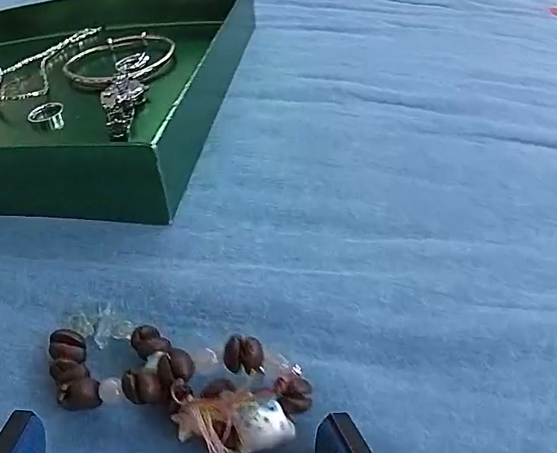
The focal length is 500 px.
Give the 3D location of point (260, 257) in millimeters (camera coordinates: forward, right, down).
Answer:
(169, -6, 10)

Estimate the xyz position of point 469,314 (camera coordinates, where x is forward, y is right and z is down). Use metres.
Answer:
(0.150, 0.062, 0.026)

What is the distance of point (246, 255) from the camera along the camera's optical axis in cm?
16.9

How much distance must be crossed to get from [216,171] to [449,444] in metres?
0.137

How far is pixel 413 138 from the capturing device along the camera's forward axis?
0.227m

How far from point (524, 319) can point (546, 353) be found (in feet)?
0.045

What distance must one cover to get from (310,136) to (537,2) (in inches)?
16.16

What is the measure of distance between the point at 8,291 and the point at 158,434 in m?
0.080

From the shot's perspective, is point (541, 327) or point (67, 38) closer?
point (541, 327)

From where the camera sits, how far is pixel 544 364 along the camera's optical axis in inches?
5.34

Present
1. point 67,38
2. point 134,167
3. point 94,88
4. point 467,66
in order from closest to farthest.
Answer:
point 134,167, point 94,88, point 467,66, point 67,38

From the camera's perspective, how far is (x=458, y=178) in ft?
0.667

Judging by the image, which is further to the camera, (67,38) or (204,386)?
(67,38)

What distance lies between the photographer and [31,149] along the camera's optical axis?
6.51 inches

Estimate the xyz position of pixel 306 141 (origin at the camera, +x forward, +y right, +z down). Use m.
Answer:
(0.222, 0.013, -0.038)

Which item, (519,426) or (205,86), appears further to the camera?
(205,86)

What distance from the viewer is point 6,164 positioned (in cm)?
17.0

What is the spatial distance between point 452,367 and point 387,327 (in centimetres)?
2.3

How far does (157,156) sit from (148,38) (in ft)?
0.600

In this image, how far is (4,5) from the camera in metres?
0.488

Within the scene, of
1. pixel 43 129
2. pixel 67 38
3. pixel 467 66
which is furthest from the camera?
pixel 67 38

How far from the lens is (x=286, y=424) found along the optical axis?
11.6 centimetres

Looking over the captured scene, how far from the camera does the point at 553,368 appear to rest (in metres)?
0.134
